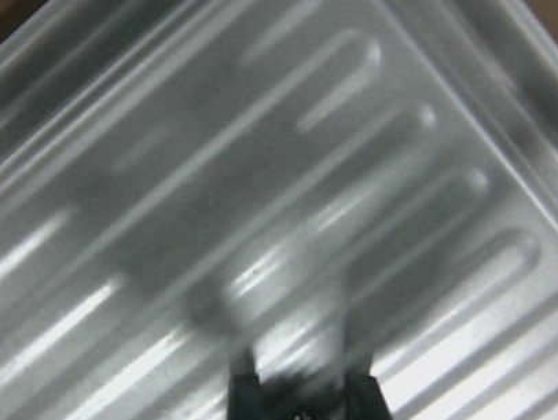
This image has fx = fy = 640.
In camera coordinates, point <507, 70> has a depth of 14 centimetres.
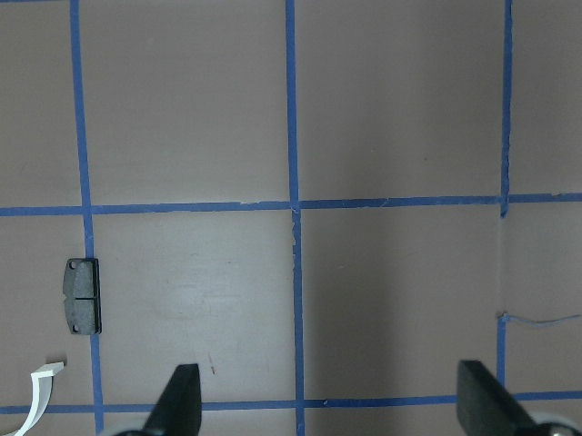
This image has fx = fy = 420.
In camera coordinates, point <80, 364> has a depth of 50 centimetres.
